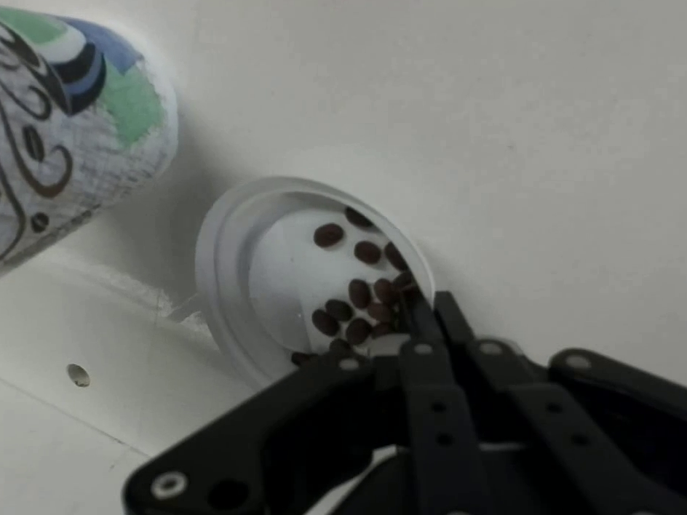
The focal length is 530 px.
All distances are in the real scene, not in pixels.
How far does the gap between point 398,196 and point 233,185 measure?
6.1 centimetres

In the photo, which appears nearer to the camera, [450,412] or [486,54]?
[450,412]

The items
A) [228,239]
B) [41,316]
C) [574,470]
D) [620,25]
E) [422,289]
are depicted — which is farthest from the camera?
[41,316]

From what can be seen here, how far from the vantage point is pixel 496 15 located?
0.148 metres

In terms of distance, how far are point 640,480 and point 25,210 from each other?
0.135 metres

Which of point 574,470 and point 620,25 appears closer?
point 574,470

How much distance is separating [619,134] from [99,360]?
238 millimetres

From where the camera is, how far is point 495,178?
165 millimetres

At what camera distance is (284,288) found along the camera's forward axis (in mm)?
200

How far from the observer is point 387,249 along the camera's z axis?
0.594 ft

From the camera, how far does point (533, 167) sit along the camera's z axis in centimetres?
16.0

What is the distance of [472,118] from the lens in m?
0.160

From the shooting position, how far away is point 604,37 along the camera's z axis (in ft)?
0.466

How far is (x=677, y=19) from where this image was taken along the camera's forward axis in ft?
0.445

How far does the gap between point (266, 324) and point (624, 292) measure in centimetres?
12.4

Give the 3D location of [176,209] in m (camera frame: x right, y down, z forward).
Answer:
(-0.065, -0.019, 0.207)

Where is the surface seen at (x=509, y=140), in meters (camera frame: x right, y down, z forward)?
(0.049, -0.035, 0.159)
